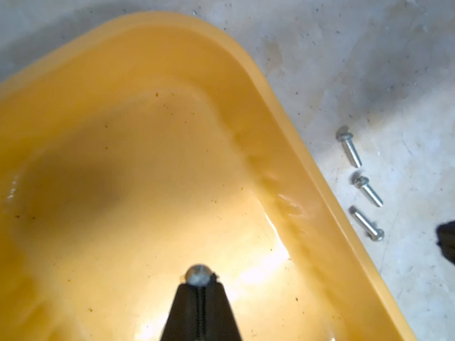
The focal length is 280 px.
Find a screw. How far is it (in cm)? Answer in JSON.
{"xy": [376, 233], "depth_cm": 18.7}
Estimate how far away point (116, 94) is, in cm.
17.0
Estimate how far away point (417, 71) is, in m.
0.197
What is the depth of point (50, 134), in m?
0.163
